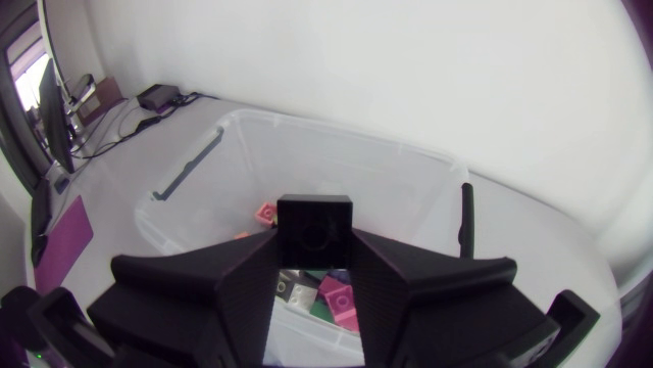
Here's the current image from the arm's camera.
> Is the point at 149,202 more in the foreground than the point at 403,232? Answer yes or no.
yes
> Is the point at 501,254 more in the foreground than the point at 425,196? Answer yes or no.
no
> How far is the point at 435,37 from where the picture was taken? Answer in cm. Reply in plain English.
It's about 30.6 centimetres away.
